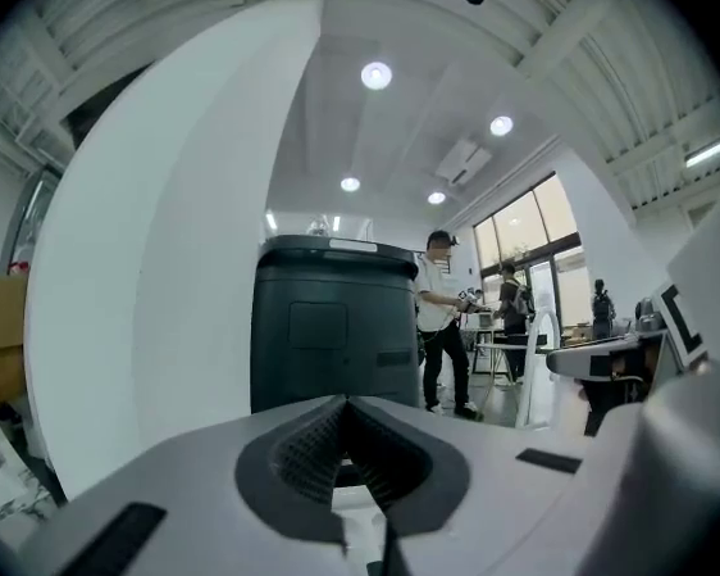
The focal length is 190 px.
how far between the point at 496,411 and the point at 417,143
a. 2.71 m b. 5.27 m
b.
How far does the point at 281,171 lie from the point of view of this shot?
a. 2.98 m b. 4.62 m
b.
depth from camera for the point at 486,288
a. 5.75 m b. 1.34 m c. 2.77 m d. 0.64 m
a.
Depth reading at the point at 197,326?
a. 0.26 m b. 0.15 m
b.
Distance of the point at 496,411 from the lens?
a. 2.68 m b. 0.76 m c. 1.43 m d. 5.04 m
c.
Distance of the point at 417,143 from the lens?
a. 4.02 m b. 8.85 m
a.
